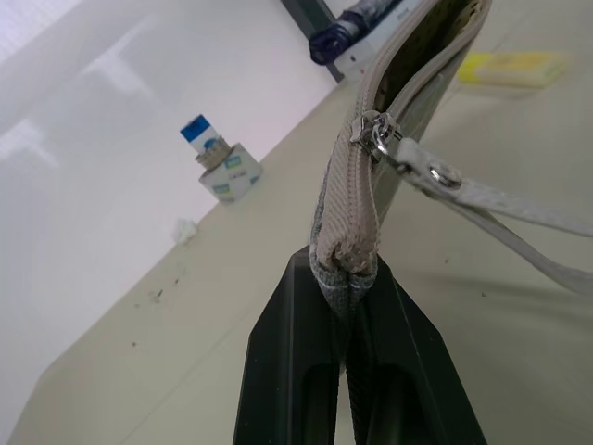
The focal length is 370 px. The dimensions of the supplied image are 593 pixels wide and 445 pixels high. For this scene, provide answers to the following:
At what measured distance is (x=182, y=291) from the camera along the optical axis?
0.434 meters

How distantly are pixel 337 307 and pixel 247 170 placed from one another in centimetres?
51.1

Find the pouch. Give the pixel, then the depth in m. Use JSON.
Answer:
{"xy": [345, 259], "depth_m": 0.065}

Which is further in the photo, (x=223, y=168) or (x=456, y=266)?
(x=223, y=168)

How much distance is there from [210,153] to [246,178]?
0.214 feet

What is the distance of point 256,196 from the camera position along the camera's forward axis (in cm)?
51.3

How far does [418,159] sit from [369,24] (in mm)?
569

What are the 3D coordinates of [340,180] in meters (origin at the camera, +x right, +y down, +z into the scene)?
(0.009, -0.009, 0.075)

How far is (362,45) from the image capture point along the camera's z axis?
0.538 meters

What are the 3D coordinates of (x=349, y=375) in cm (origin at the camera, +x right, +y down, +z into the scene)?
(1.0, 3.0, 7.1)

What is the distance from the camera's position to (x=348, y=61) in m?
0.574

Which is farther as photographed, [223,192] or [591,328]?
[223,192]

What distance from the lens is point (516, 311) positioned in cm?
13.7

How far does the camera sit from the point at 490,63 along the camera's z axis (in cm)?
29.7

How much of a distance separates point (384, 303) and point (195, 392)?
23.4cm

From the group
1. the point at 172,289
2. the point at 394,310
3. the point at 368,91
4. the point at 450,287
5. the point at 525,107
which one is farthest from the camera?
the point at 172,289

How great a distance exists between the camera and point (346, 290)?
67 mm

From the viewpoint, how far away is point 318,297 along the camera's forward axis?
67 millimetres
